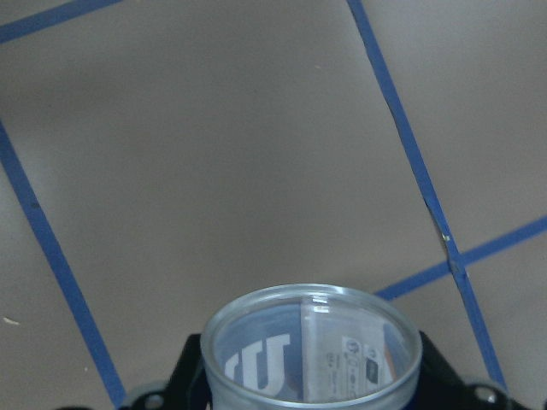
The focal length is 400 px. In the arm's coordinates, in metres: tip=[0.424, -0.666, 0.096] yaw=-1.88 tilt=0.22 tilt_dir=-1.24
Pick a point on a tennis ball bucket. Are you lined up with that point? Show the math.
Tennis ball bucket: pixel (287, 346)
Where the gripper would land: (292, 332)
Error right in the image ≈ -0.003 m
Error up in the image ≈ -0.007 m
Image right, in the arm's axes = (cos(yaw), sin(yaw)) = (cos(-1.88), sin(-1.88)) = (-0.304, -0.953)
Image up, in the arm's axes = (-sin(yaw), cos(yaw)) = (0.953, -0.304)
Move = error right * image right + error up * image up = -0.003 * (-0.304, -0.953) + (-0.007) * (0.953, -0.304) = (-0.006, 0.005) m
New position = tip + move = (0.424, -0.666) + (-0.006, 0.005) = (0.418, -0.661) m
Distance to move = sqrt((-0.006)^2 + 0.005^2) = 0.008 m
Lined up (within 0.02 m)? 0.008 < 0.02, so yes
